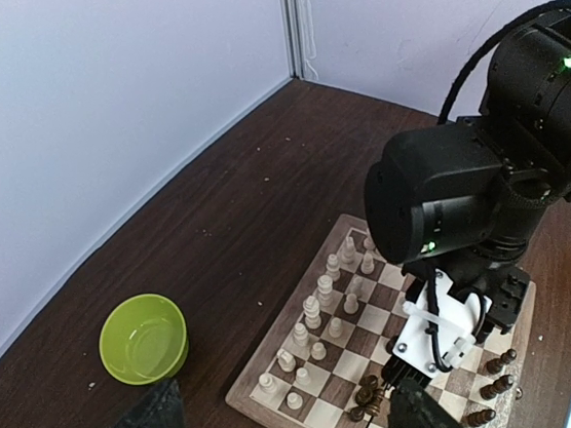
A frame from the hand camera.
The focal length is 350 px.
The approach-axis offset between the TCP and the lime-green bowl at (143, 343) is 22.7 cm.
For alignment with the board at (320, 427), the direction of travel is right.
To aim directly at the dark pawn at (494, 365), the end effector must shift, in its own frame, down.
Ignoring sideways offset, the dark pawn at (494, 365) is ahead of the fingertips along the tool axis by 14.7 cm.
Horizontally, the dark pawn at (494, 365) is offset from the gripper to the right.
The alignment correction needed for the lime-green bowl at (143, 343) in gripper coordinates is 17.9 cm left and 21.5 cm down.
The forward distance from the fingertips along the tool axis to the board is 12.5 cm.
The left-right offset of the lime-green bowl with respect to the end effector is 17.9 cm left.
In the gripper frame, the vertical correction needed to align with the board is 22.3 cm down.
